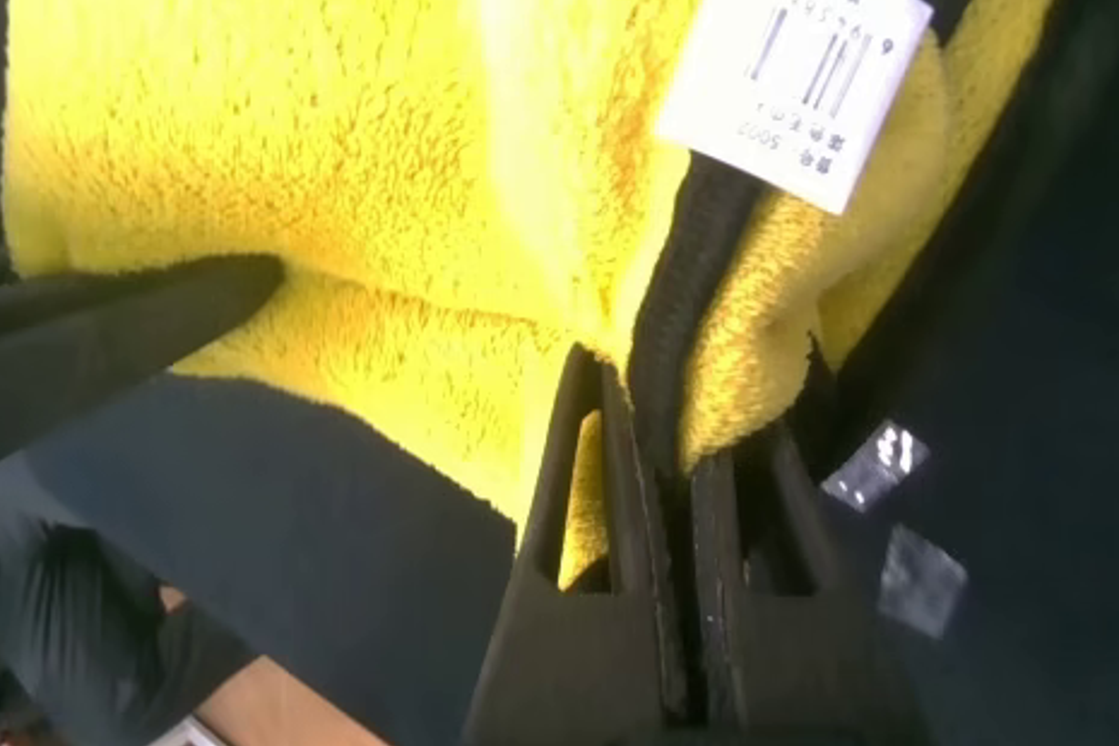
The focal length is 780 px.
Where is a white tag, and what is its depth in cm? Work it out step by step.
Pixel: (795, 68)
Endpoints: (695, 19), (891, 106)
Apparent span = √((891 - 695)² + (106 - 19)²) = 214 px
Real span ≈ 2.2 cm
Depth = focal length · real span / apparent span = 780 · 2.2 / 214 = 8.0 cm
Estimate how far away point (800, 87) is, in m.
0.079
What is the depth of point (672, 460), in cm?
9.0
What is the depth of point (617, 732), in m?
0.062
